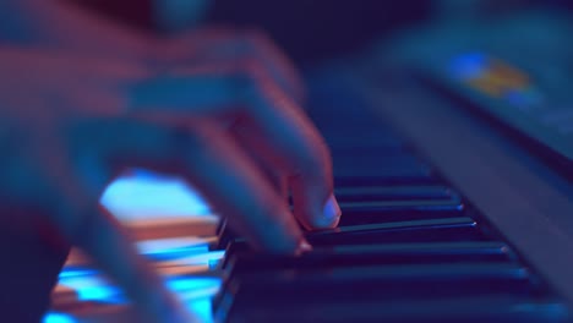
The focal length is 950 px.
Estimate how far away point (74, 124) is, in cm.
23.8
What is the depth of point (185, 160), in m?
0.237
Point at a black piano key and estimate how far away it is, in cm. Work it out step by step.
Location: (378, 283)
Opposite edges: (224, 290), (543, 290)
Apparent size = 543 − 224 = 319 px
Real size ≈ 8.5 cm
Distance from the camera = focal length × real size / apparent size = 950 × 8.5 / 319 = 25.3 cm
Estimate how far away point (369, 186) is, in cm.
32.1
